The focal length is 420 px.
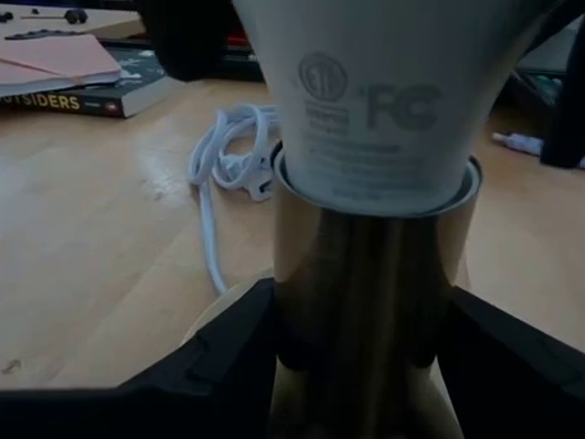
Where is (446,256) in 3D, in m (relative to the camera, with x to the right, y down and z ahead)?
(0.029, 0.007, 0.076)

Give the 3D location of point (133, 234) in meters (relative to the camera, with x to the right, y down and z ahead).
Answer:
(-0.071, 0.007, 0.191)

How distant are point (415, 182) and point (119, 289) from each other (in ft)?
0.427

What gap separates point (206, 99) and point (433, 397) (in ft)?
1.063

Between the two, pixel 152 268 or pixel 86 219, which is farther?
pixel 86 219

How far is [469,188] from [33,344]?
0.140m

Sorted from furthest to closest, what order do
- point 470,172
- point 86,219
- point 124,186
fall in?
point 124,186, point 86,219, point 470,172

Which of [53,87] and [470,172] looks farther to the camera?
[53,87]

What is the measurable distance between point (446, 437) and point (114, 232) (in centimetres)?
16.0

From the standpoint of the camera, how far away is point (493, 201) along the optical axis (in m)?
0.217

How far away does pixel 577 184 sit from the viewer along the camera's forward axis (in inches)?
9.15

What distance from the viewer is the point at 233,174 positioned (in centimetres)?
23.3

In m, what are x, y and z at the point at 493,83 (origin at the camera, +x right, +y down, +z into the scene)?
(0.030, -0.020, 0.060)

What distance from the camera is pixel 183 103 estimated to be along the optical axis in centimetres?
35.6

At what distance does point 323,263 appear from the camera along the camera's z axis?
0.077 meters

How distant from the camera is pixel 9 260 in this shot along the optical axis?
176mm

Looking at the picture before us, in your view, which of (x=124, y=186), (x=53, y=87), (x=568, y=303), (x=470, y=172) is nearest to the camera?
(x=470, y=172)

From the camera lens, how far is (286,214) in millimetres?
79

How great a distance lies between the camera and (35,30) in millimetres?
650

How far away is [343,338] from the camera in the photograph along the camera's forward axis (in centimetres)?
8.3

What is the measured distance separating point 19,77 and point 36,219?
0.187 m

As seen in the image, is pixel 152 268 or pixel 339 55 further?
pixel 152 268

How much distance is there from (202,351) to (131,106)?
0.298 meters
